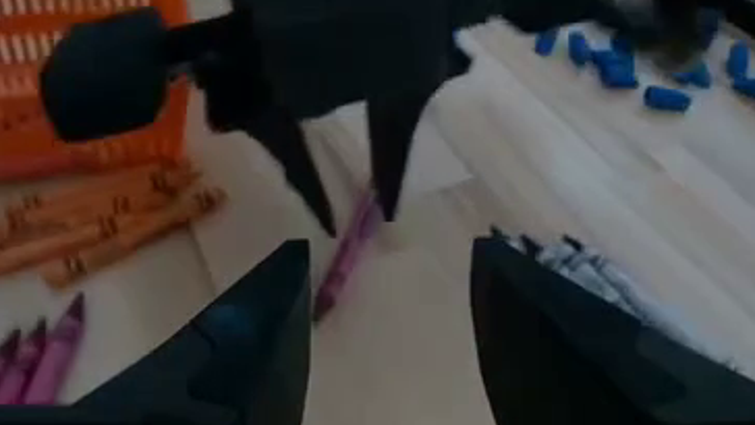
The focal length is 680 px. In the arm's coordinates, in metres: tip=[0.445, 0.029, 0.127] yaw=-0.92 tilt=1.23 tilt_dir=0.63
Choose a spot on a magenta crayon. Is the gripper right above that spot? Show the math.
Magenta crayon: pixel (347, 251)
Spot straight below the gripper: below the picture
Error right in the picture ≈ 0.005 m
Error up in the picture ≈ 0.117 m
Picture right, in the arm's axes = (cos(yaw), sin(yaw)) = (cos(-0.92), sin(-0.92)) = (0.606, -0.796)
Picture up, in the arm's axes = (-sin(yaw), cos(yaw)) = (0.796, 0.606)
Move = error right × picture right + error up × picture up = 0.005 × (0.606, -0.796) + 0.117 × (0.796, 0.606) = (0.096, 0.067) m
New position = tip + move = (0.445, 0.029) + (0.096, 0.067) = (0.541, 0.096) m
Length of the move = √(0.096² + 0.067²) = 0.117 m
Lined up (within 0.02 m)? 0.117 ≥ 0.02, so no
